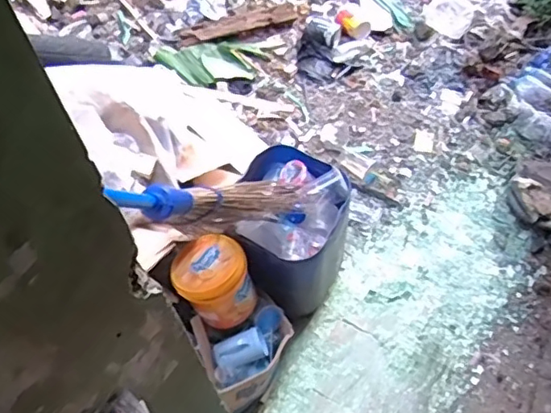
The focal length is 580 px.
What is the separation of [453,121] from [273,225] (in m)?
0.986

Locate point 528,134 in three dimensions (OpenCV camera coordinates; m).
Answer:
(0.877, -0.252, 1.931)

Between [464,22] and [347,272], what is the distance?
3.883ft

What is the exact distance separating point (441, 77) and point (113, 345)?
192.7cm

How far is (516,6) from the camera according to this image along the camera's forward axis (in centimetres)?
223.7

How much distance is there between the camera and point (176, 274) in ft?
4.322

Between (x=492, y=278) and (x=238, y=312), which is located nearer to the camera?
(x=238, y=312)

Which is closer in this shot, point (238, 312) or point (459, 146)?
point (238, 312)

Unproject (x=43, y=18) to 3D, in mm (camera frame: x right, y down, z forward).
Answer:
(-892, -729, 2328)

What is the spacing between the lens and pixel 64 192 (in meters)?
0.288

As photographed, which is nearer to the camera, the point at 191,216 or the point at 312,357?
the point at 191,216

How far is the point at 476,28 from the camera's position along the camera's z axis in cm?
220.8

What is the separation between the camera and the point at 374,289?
165.3 cm

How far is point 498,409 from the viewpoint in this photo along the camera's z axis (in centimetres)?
144.6

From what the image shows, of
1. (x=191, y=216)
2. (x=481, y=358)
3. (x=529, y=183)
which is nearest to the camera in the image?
(x=191, y=216)

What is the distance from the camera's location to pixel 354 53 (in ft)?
6.896

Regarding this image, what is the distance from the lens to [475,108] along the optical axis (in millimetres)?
2005

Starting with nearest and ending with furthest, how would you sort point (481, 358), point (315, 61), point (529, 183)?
point (481, 358) < point (529, 183) < point (315, 61)

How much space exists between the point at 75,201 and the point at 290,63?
188.5cm

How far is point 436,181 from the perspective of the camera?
73.41 inches

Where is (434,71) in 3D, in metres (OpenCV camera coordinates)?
(0.598, -0.509, 2.121)

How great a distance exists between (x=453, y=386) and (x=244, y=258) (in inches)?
26.03

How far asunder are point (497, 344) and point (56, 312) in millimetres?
1456
